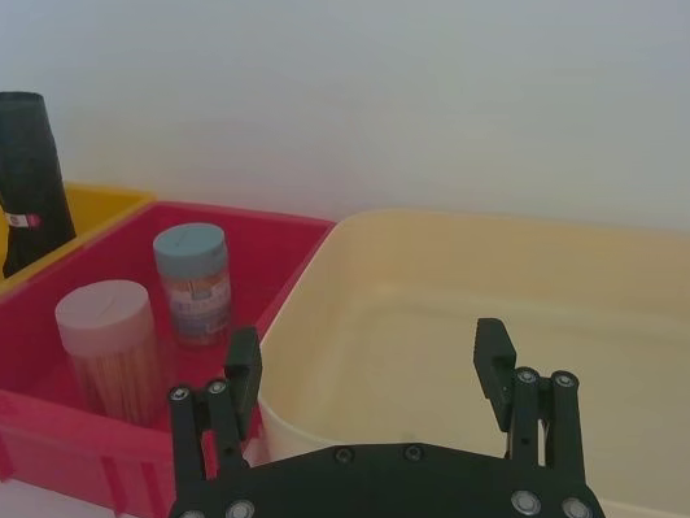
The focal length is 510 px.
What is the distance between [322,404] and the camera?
33.0 centimetres

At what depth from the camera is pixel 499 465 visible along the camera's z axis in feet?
0.372

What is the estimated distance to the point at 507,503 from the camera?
0.105 m

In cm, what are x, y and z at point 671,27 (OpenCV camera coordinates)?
(20.9, -14.8, 31.7)

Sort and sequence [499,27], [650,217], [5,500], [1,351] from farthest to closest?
[650,217] → [499,27] → [1,351] → [5,500]

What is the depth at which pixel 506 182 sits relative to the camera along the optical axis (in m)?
0.401

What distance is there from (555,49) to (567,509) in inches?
12.84

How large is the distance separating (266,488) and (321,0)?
358 millimetres

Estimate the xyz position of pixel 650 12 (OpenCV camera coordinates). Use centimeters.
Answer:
(19.5, -15.8, 31.6)

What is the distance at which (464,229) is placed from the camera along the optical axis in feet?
1.309

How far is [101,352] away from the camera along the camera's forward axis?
0.274 m

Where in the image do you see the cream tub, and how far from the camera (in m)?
(367,352), 0.373 m

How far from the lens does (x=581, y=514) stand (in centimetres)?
10.3

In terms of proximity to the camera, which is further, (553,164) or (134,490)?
(553,164)

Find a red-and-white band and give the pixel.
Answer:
(22, 221)

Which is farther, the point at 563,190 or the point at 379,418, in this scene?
the point at 563,190

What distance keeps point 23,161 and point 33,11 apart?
17.4cm

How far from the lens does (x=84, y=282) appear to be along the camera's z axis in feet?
1.225

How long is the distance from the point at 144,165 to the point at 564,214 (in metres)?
0.384
